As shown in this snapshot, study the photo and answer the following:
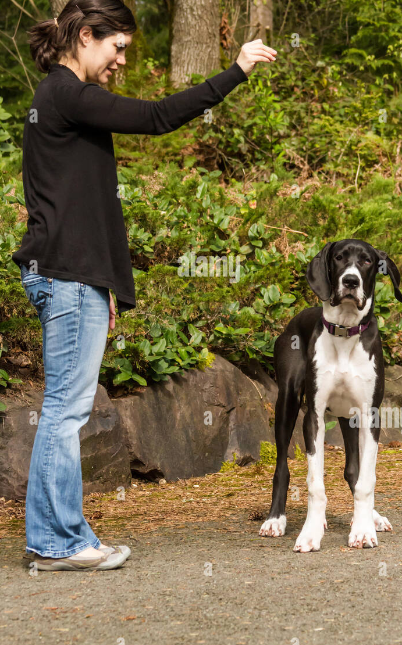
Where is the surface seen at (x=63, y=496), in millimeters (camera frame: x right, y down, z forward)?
(-645, 818, 4020)

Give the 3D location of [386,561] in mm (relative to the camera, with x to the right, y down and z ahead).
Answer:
(906, 1165, 4173)

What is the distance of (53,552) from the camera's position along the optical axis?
13.4ft

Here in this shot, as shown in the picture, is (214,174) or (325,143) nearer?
(214,174)

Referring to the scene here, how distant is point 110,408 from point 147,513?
2.77 ft

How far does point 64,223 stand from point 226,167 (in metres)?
6.75

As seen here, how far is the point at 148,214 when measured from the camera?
734 centimetres

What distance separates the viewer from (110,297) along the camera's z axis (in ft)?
14.0

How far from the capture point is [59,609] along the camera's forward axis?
349cm

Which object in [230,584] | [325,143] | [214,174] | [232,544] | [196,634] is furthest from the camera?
[325,143]

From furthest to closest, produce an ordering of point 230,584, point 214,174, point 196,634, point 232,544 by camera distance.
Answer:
point 214,174 > point 232,544 > point 230,584 > point 196,634

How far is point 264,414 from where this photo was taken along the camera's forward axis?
701 cm

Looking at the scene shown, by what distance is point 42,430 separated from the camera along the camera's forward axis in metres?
4.03

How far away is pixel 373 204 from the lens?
8465 millimetres

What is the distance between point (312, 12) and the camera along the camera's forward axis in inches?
684

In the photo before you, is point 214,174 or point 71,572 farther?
point 214,174

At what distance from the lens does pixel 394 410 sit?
25.3ft

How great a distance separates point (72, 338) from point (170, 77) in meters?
7.72

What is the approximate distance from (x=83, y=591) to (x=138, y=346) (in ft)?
8.59

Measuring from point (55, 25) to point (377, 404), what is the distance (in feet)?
8.51

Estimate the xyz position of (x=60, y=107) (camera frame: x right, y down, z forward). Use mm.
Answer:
(-650, -996, 3907)

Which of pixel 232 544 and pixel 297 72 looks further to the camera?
pixel 297 72

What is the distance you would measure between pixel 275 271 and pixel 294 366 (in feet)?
8.32
